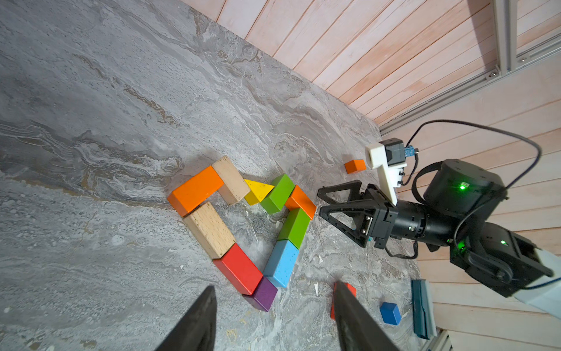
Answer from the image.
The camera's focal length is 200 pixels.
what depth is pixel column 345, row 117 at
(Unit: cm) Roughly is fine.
63 centimetres, roughly.

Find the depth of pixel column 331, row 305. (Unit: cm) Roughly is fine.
Depth: 36 centimetres.

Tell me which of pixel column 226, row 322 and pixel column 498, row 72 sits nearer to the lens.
Pretty sure it's pixel column 226, row 322.

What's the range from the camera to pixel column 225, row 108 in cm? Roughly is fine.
Approximately 33 centimetres.

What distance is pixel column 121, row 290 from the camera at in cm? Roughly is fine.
Pixel column 121, row 290 sits about 19 centimetres away.

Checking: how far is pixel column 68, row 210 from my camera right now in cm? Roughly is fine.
I'd estimate 18 centimetres.

